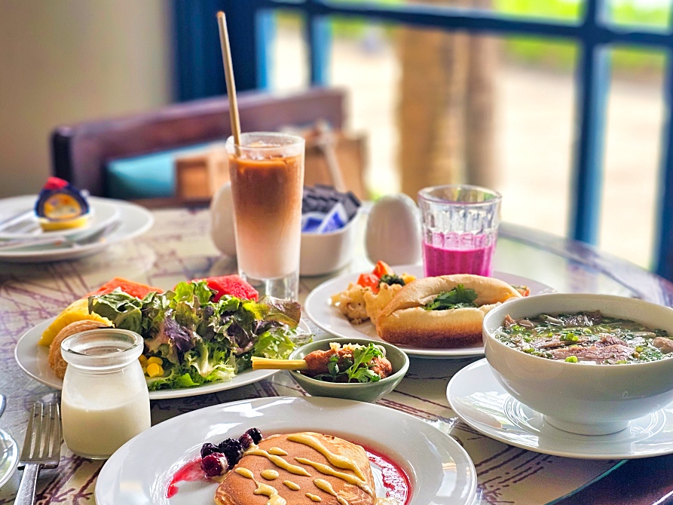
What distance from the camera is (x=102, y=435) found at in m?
0.97

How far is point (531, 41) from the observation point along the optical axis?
294 centimetres

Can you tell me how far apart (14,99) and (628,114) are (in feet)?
7.64

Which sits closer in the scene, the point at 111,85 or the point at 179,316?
the point at 179,316

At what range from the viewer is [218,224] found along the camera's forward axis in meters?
1.61

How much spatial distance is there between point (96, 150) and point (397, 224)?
149cm

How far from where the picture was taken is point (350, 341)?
1116 mm

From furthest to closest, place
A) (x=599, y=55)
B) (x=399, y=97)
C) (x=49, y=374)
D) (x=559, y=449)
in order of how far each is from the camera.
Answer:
1. (x=399, y=97)
2. (x=599, y=55)
3. (x=49, y=374)
4. (x=559, y=449)

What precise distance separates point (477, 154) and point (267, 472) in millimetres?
2558

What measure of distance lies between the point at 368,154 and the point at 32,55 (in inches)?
53.5

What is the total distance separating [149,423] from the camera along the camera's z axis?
3.35 feet

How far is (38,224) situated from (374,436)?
1022 millimetres

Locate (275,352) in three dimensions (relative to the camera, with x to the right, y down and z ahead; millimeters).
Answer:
(-75, 123, 1160)

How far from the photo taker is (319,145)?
9.17ft

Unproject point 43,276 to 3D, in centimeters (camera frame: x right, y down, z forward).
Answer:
(-49, 4, 158)

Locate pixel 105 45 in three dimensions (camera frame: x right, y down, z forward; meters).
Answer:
(-0.91, -0.82, 3.70)

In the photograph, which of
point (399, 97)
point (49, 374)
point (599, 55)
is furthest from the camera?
point (399, 97)

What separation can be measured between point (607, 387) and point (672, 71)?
1.89 m

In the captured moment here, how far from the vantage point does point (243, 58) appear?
12.7 feet

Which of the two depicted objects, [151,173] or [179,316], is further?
[151,173]

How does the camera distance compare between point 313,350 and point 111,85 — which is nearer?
point 313,350

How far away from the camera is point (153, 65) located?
3877 millimetres

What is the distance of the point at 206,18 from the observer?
382 cm
